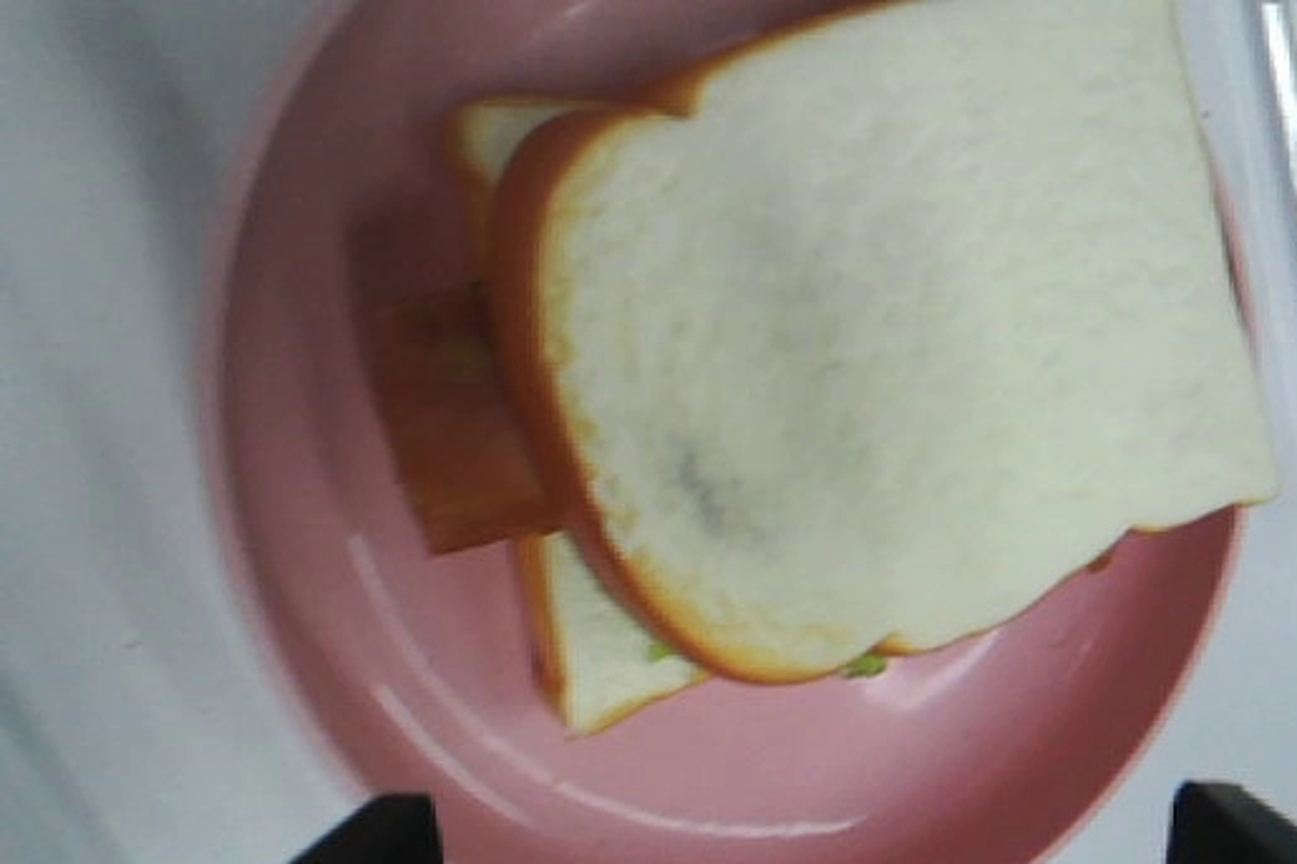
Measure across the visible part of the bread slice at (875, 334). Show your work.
Real size ≈ 12.4 cm
Edges: (525, 417), (1221, 253)
Size in the image = √((1221 − 525)² + (417 − 253)²) = 715 px
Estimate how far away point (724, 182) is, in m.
0.180
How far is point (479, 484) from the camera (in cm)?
19.9
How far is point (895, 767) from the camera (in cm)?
27.5
